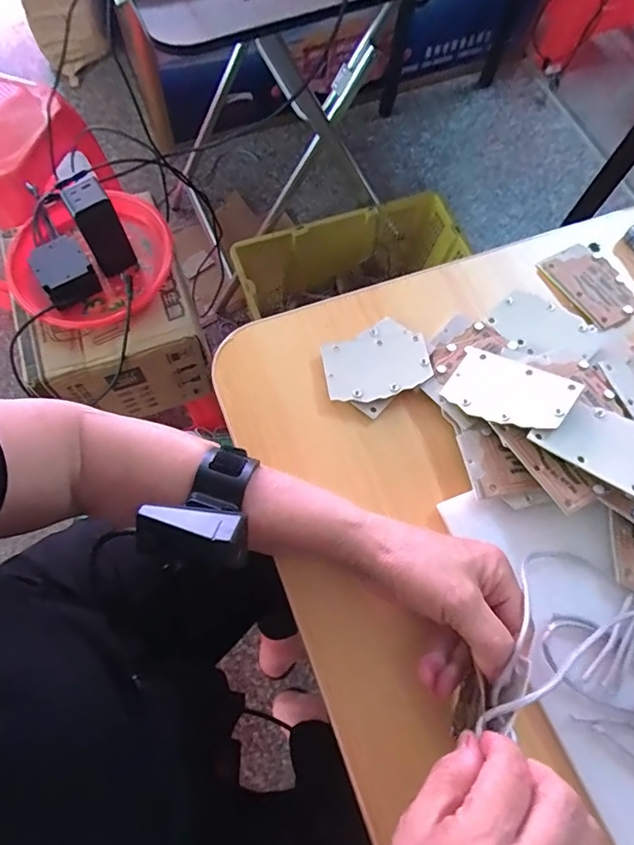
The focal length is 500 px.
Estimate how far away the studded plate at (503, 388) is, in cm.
38.0
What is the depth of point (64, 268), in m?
0.699
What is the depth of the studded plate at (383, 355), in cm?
41.6
